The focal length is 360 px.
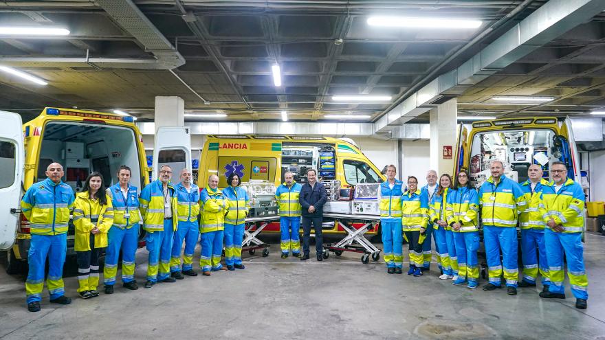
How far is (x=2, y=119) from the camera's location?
4465 mm

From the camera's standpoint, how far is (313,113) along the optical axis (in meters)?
13.4

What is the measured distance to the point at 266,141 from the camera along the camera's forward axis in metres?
8.88

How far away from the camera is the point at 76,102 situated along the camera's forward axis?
1166cm

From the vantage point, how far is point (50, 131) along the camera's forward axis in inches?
279

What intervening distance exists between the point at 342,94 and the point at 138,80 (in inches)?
217

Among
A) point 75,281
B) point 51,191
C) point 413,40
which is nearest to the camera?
point 51,191

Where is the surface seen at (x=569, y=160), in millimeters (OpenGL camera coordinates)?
(4349, 157, -5824)

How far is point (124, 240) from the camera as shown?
4.72m

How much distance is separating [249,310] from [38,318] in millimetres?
2193

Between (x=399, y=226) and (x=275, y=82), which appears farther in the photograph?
(x=275, y=82)

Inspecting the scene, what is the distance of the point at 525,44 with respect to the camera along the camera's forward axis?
5.62 meters

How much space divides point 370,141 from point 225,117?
20.9 ft

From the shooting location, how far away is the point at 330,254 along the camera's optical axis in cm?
719

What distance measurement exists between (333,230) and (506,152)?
12.6 ft

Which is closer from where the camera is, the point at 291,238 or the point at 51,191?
the point at 51,191

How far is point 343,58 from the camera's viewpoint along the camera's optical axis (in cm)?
745

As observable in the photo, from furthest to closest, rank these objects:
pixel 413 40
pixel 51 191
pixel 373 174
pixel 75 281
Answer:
pixel 373 174 → pixel 413 40 → pixel 75 281 → pixel 51 191

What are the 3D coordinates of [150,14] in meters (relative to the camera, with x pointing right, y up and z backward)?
(-2.38, 2.44, -5.59)

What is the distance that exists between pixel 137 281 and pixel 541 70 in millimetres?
9206

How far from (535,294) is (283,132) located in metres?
11.0

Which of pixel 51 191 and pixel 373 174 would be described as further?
pixel 373 174

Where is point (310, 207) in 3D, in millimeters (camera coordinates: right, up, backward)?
(141, -676, -6395)
